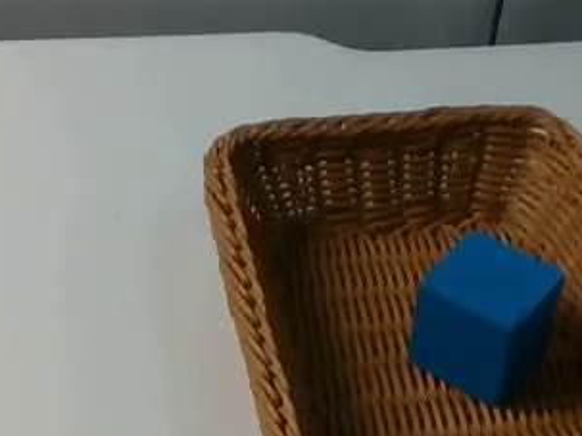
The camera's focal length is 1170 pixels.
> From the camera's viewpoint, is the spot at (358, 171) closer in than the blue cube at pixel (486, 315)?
No
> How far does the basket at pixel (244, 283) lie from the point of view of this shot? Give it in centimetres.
52.0
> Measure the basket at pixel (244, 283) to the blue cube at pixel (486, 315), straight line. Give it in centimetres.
10.7
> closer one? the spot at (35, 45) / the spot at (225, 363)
spot at (225, 363)
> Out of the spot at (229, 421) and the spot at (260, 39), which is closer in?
spot at (229, 421)
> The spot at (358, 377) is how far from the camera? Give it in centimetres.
55.2
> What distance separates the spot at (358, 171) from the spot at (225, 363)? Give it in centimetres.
13.0
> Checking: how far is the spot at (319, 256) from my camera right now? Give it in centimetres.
62.0
